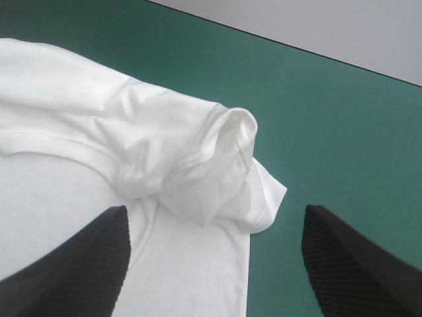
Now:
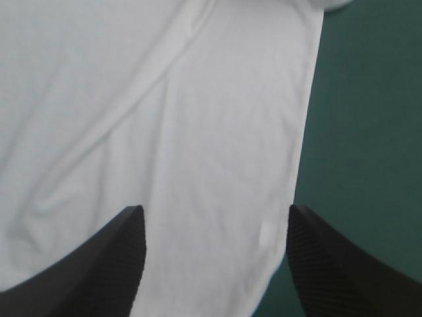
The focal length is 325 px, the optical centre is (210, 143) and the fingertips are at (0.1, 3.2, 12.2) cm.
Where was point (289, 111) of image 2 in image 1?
out of view
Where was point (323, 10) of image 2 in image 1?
[249, 232]
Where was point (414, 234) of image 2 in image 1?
out of view
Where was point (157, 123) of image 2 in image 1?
out of view
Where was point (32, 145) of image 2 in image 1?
out of view
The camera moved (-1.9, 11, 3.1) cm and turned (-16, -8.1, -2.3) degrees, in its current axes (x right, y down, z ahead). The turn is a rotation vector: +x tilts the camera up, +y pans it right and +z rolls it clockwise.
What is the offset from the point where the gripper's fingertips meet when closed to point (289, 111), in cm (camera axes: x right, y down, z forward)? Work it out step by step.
Same point in image 1: out of view, so can't triangulate
Depth by eye ≈ 29.3 cm
Right of the camera = (x - centre x) × depth / focal length = (289 - 210) × 29.3 / 325 = 7.1 cm
Down from the camera = (y - centre y) × depth / focal length = (111 - 143) × 29.3 / 325 = -2.9 cm
Offset = (right, down, depth) - fingertips = (7.1, -2.9, 29.3) - (0.1, 3.2, 12.2) = (7.0, -6.1, 17.1) cm
Would closing now pinch that exact spot? no
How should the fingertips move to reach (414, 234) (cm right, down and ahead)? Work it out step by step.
Same point in image 1: out of view, so can't triangulate
Depth by eye ≈ 28.9 cm
Right of the camera ≈ 17.9 cm
Down from the camera ≈ 8.0 cm
Offset = (right, down, depth) - fingertips = (17.9, 8.0, 28.9) - (0.1, 3.2, 12.2) = (17.8, 4.8, 16.7) cm
Would closing now pinch that exact spot? no
